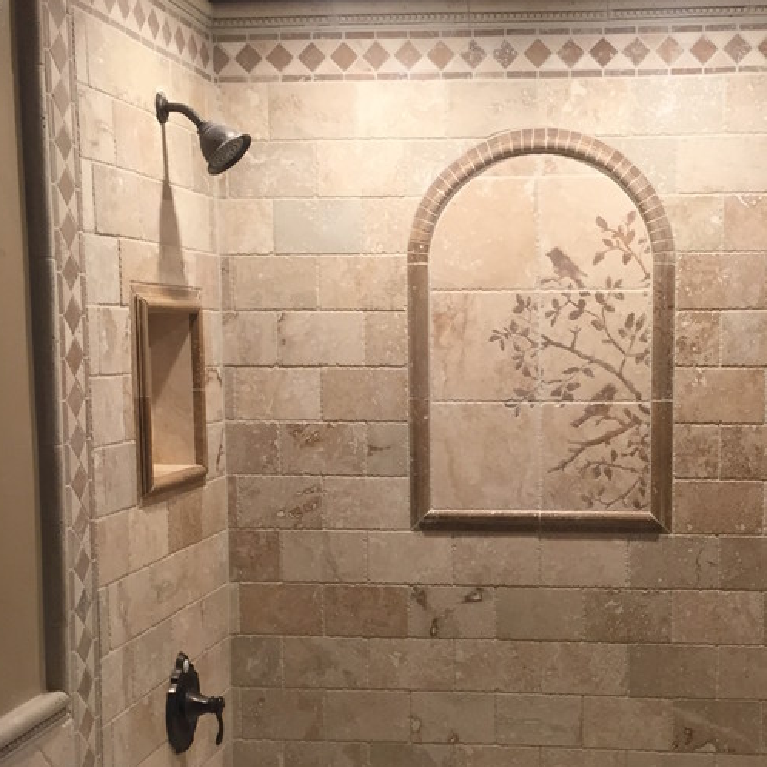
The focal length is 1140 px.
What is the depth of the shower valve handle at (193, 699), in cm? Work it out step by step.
Edges: (183, 653), (183, 754)
True span: about 23.5 cm
Span in the image = 754 - 653 = 101 px
Distance = focal length * true span / span in the image = 1140 * 23.5 / 101 = 265.2 cm
